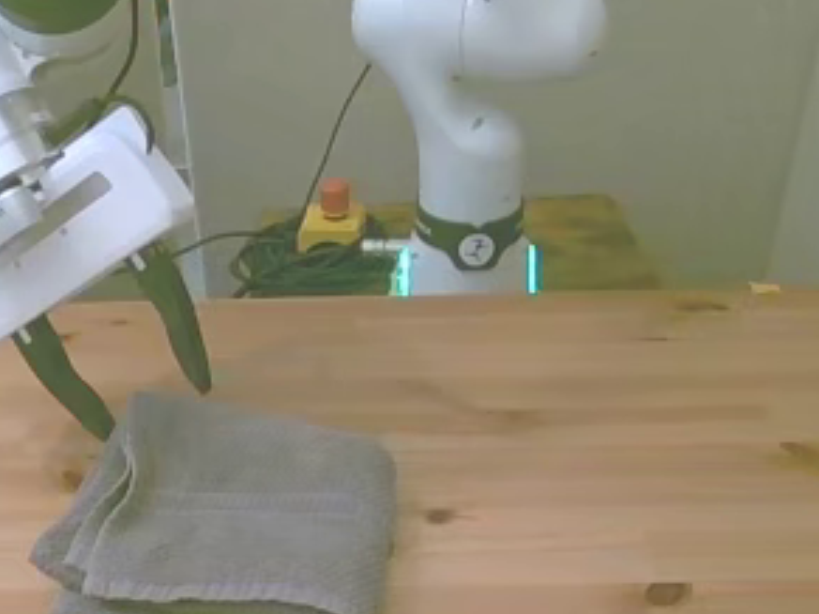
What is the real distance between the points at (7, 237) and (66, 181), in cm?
6.4
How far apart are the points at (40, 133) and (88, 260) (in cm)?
8.5
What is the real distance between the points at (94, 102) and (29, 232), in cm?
9.6
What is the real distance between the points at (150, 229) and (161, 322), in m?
0.062
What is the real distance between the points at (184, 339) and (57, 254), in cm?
9.8
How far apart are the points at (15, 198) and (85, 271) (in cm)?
6.3
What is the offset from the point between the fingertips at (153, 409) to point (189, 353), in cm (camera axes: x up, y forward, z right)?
3.7, -3.0, 2.8
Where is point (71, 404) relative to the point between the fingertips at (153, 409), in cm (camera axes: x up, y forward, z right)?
0.4, 0.9, -5.7
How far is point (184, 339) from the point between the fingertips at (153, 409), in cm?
6.1
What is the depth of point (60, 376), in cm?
75.6
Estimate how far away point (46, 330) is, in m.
0.758
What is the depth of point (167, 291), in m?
0.717
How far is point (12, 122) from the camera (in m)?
0.692
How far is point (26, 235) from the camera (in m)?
0.724
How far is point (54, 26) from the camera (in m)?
0.641
